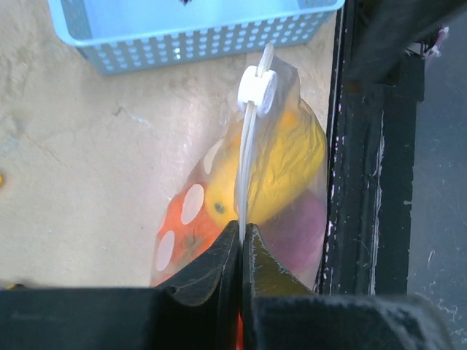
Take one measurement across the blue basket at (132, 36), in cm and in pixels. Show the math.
Actual size ≈ 27.9 cm
Edges: (59, 37), (311, 37)
Size in pixels = 311 − 59 = 252 px
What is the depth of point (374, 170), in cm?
40.8
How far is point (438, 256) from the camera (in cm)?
40.8
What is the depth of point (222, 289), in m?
0.077
